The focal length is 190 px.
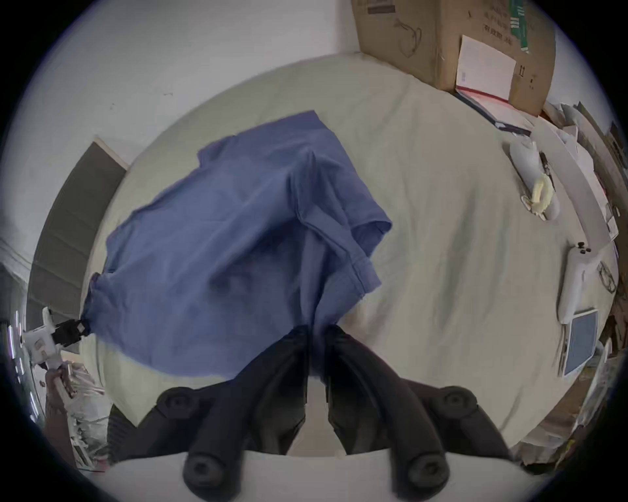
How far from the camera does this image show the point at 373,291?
137 millimetres

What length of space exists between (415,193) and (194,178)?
0.32 metres

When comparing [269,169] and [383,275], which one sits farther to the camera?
[269,169]

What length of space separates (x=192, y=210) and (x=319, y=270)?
20.5 centimetres

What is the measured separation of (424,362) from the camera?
10.6cm

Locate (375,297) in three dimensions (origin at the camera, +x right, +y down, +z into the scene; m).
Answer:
(0.047, 0.035, 0.135)

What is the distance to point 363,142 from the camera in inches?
7.87

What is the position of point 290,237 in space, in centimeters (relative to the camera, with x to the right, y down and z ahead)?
(-2.1, -1.3, 17.1)

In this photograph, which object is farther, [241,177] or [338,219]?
[241,177]

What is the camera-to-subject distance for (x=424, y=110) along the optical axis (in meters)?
0.21

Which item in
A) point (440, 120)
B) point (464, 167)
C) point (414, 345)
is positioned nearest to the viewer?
point (414, 345)

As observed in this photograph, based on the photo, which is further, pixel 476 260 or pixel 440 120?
pixel 440 120

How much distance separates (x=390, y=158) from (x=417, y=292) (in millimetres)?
146

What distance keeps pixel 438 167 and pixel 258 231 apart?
0.677 feet

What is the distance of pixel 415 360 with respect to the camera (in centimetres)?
10.8

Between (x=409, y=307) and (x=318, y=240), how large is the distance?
9.1 cm

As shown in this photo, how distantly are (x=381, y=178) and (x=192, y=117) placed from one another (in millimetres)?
817

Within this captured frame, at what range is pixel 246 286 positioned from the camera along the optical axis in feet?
0.55

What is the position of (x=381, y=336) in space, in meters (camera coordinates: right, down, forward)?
(0.050, 0.063, 0.122)

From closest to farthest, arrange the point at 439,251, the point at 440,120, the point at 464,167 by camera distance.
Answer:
the point at 439,251 → the point at 464,167 → the point at 440,120

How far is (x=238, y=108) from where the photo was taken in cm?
36.6

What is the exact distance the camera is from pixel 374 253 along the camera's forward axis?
0.15 metres

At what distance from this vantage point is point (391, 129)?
202mm
